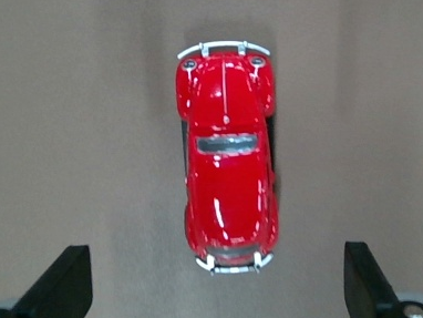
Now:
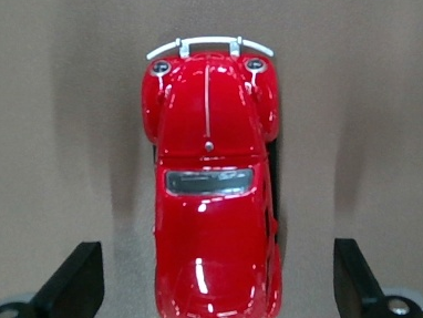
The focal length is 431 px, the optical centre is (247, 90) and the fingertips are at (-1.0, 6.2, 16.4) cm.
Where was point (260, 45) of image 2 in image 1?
[260, 47]
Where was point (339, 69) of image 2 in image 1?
[318, 63]
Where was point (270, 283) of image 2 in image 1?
[270, 219]
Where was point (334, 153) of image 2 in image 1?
[315, 125]
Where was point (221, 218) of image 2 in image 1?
[235, 170]
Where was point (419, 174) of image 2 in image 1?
[379, 141]
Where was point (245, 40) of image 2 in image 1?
[249, 43]
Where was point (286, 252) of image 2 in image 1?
[280, 201]
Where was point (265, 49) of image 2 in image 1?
[263, 49]
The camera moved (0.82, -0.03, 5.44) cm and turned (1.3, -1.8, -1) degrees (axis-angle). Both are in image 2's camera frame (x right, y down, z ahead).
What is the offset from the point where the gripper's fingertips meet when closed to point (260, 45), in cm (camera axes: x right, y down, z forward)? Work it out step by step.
In image 1: (260, 47)
Lens distortion: small
Without the rotation = (260, 47) rotated by (-1.3, 1.8, 1) degrees = (274, 57)
Parallax in x = 274 - 260 = 14 px
Pixels from centre = 274 - 247 = 27 px
Depth = (focal length * move right - pixels from centre * move ahead) / parallax = (431 * 0.82 - 27 * 5.44) / 14 = (353.42 - 146.88) / 14 = 206.54 / 14 = 14.8 cm
Right of the camera = (x - centre x) * depth / focal length = (260 - 247) * 14.8 / 431 = 0.4 cm
Down from the camera = (y - centre y) * depth / focal length = (45 - 90) * 14.8 / 431 = -1.5 cm
Offset = (right, down, depth) - fingertips = (0.4, -1.5, 14.8) - (-1.0, 6.2, 16.4) = (1.4, -7.7, -1.6) cm
Would closing now pinch that exact spot? no
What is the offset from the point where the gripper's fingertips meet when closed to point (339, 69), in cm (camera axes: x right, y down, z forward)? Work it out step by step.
In image 1: (318, 63)
Lens distortion: small
Without the rotation = (318, 63) rotated by (-1.3, 1.8, 1) degrees = (332, 74)
Parallax in x = 332 - 339 = -7 px, too small to triangulate
Estimated depth ≈ 15.7 cm
Right of the camera = (x - centre x) * depth / focal length = (339 - 247) * 15.7 / 431 = 3.4 cm
Down from the camera = (y - centre y) * depth / focal length = (69 - 90) * 15.7 / 431 = -0.8 cm
Offset = (right, down, depth) - fingertips = (3.4, -0.8, 15.7) - (-1.0, 6.2, 16.4) = (4.4, -7.0, -0.7) cm
Would closing now pinch that exact spot? no
